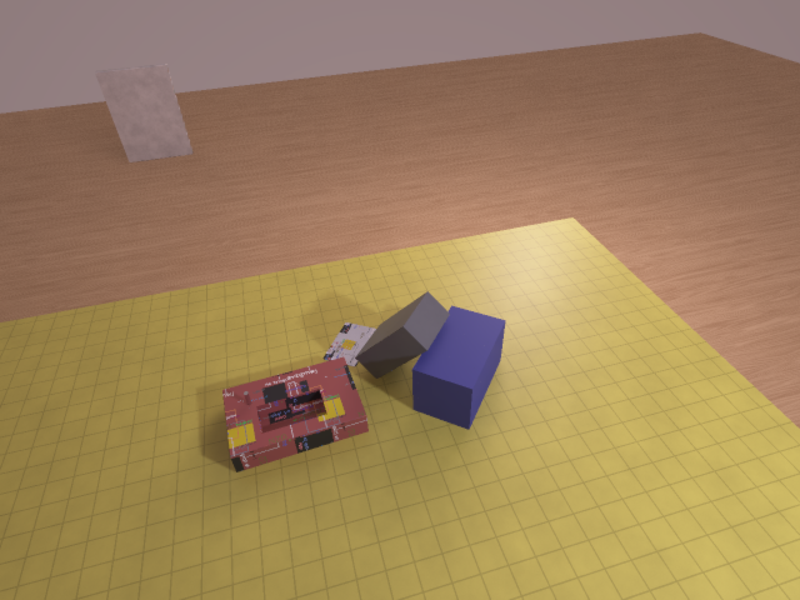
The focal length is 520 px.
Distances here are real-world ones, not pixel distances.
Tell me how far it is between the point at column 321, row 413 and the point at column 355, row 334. 167 mm
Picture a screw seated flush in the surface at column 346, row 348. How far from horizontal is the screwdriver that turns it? 90 deg
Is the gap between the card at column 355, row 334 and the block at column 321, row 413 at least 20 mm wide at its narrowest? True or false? False
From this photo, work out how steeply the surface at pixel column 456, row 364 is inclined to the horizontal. 0 deg
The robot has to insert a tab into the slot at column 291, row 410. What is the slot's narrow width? 45 mm
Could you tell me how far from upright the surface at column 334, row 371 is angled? 90 deg
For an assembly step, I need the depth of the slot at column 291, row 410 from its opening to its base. 20 mm
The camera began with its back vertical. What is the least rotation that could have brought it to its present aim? 39 deg
